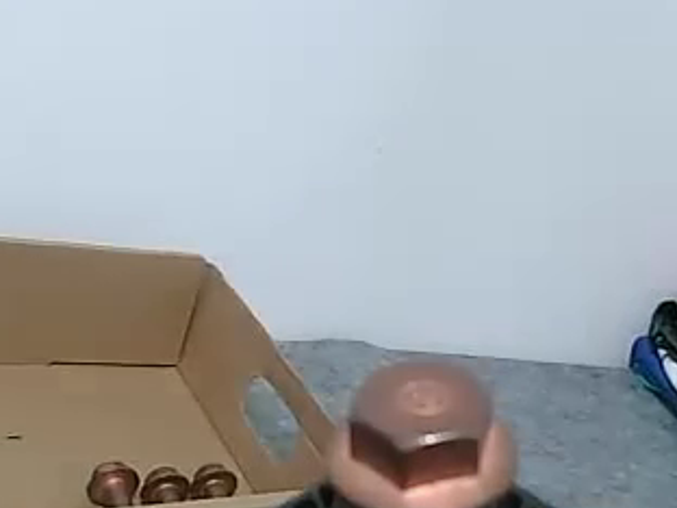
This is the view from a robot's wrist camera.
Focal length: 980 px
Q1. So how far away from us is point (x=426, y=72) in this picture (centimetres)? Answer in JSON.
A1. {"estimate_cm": 57.8}

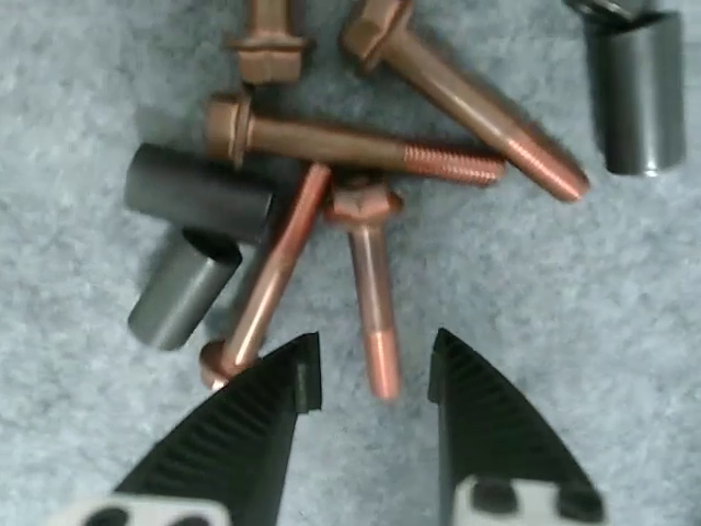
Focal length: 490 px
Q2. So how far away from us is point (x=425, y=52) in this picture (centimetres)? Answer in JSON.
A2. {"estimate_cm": 11.2}

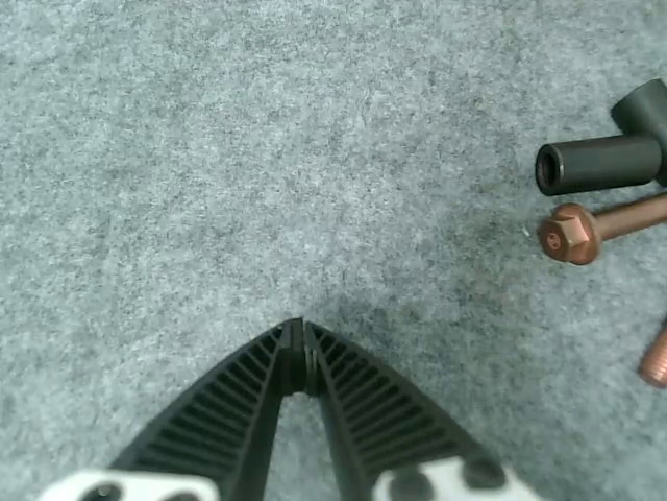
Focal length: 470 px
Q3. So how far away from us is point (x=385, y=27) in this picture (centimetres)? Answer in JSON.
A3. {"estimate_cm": 19.0}

